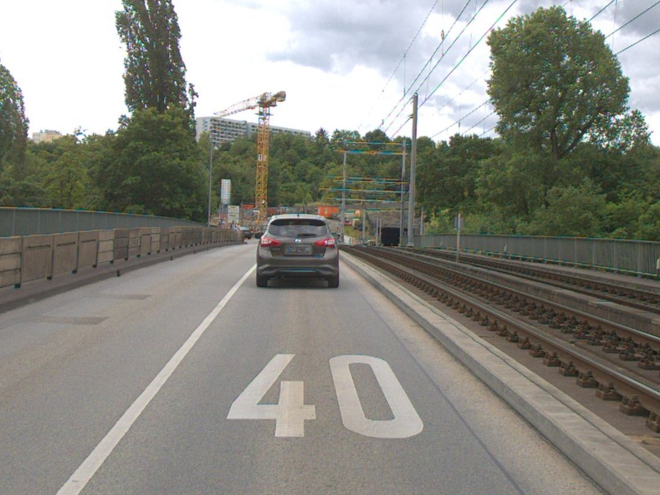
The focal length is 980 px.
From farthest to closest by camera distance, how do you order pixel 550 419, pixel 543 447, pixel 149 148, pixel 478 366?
pixel 149 148
pixel 478 366
pixel 550 419
pixel 543 447

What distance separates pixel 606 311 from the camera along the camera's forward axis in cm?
1639

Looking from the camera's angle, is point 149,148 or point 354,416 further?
point 149,148

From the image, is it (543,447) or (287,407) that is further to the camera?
(287,407)

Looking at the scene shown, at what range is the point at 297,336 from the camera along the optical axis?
39.9ft

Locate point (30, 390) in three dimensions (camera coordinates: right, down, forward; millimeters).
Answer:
(-2502, 1135, 8234)

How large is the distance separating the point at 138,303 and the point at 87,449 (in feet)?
34.0

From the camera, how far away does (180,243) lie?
1544 inches

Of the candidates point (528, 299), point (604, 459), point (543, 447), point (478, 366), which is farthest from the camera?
point (528, 299)

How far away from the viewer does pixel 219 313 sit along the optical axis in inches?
597

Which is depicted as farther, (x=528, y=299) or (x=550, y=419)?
(x=528, y=299)

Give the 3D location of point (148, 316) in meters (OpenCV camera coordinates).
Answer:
(-2.63, 0.95, 14.29)

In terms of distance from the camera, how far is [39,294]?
16.1 m

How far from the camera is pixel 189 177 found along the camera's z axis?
78342 mm

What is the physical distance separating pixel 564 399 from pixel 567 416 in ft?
2.16

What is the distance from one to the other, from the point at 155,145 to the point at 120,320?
66730mm

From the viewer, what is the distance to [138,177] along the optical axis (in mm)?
77808

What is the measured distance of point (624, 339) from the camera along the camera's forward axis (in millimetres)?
12882

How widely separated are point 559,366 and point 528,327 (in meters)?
4.24

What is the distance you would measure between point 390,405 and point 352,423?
0.84m

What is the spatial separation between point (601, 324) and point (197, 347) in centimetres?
619

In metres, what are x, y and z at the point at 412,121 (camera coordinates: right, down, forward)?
(6.68, -9.71, 79.33)

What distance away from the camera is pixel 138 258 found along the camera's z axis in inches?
1127
